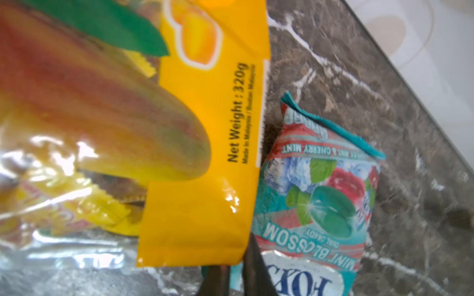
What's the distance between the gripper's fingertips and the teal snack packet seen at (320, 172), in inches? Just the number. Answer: 3.0
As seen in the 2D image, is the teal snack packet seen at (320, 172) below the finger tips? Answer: no
